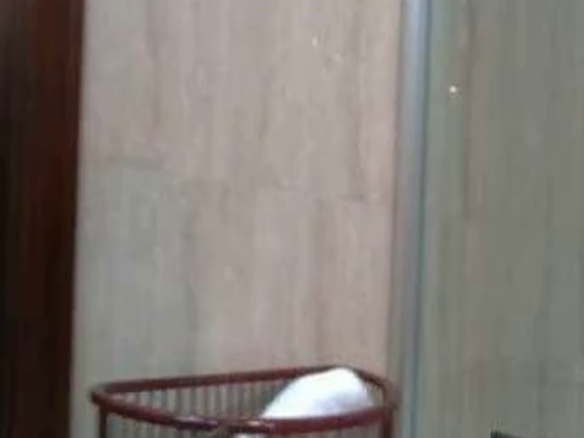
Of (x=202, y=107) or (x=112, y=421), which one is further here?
(x=202, y=107)

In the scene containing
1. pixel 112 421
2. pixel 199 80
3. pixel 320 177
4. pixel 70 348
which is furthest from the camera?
pixel 320 177

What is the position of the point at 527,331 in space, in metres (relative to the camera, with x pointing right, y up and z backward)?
(0.327, -0.117, -0.733)

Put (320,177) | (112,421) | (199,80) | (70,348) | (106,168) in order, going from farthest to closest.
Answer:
(320,177)
(199,80)
(106,168)
(70,348)
(112,421)

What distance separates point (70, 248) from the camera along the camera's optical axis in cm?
68.0

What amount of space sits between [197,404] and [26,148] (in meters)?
0.312

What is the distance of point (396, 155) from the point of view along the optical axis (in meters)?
0.948

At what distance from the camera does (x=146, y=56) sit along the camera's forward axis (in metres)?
0.758

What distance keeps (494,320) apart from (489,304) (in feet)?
0.064

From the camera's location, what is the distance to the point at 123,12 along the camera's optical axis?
74.5cm

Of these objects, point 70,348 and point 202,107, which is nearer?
point 70,348

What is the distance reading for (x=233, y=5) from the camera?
82.0cm

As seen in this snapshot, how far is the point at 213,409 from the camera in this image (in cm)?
73.9

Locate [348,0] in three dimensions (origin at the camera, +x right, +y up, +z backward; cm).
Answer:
(9.7, 26.9, -91.9)

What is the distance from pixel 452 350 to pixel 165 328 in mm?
437

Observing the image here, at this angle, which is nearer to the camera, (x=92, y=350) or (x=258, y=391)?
(x=92, y=350)

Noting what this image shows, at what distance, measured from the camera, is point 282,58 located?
0.854 m

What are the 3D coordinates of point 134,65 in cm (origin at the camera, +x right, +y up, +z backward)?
(-20.4, 15.1, -75.1)

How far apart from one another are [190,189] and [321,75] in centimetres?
25.8

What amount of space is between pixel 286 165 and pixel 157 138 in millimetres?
195

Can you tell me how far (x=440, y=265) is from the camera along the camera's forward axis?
87.9cm

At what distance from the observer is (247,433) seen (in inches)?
21.30

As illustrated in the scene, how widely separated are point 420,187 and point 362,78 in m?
0.167
